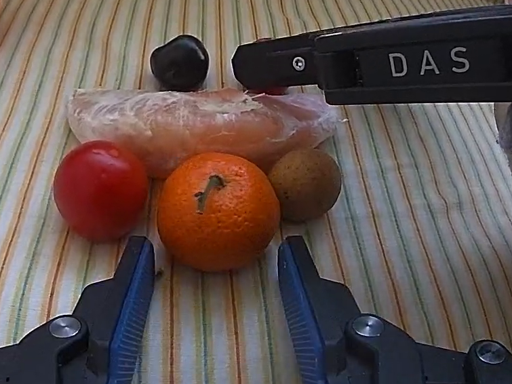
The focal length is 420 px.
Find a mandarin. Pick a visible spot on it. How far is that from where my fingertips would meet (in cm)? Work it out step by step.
Where the fingertips would meet: at (215, 249), depth ≈ 13.1 cm
Mandarin: at (218, 211), depth ≈ 11.1 cm
Ahead = object depth - fingertip depth = 11.1 - 13.1 = -2.0 cm
Right of the fingertips ≈ 0.1 cm
Down from the fingertips ≈ -1.6 cm
Total distance = √(ahead² + right² + down²) = √((-2.0)² + 0.1² + (-1.6)²) = 2.6 cm
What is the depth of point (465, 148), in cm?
17.9
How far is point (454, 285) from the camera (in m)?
0.129
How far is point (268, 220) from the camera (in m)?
0.118
